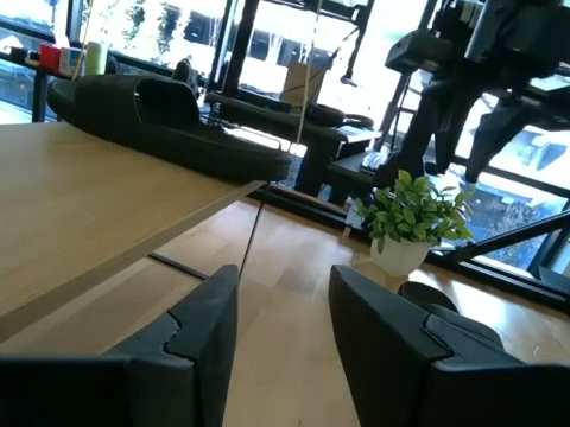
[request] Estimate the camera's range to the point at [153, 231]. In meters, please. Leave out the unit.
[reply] 0.209
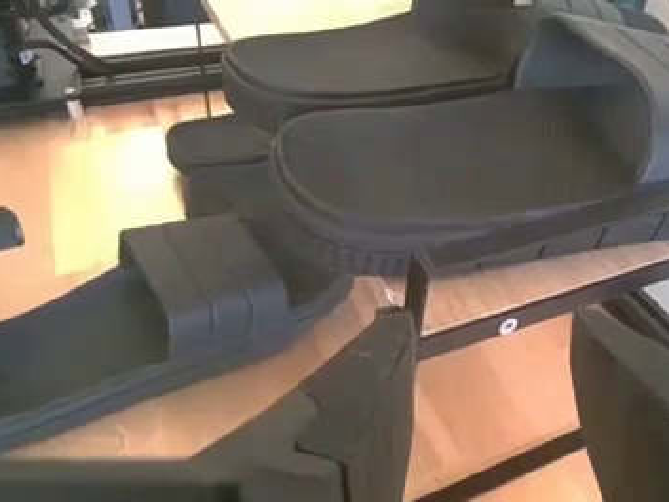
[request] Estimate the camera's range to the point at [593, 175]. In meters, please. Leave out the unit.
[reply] 0.223
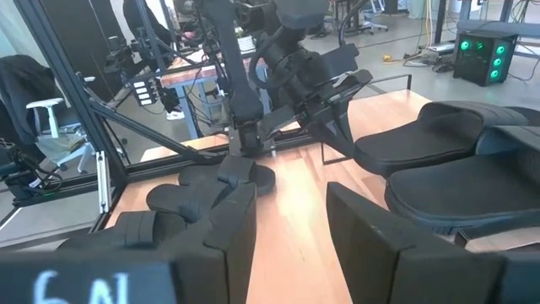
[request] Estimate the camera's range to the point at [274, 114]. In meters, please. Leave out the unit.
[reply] 0.333
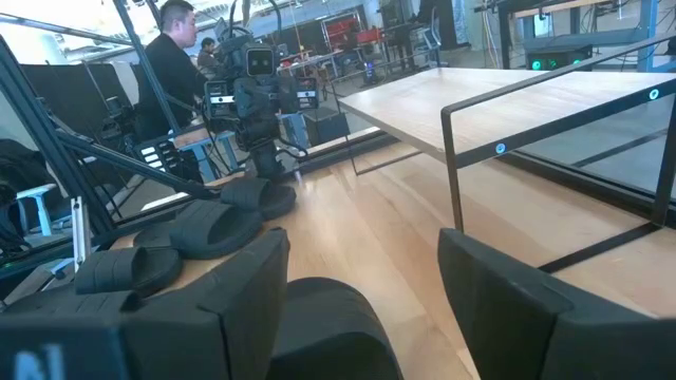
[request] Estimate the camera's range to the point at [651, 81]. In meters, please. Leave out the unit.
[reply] 0.260
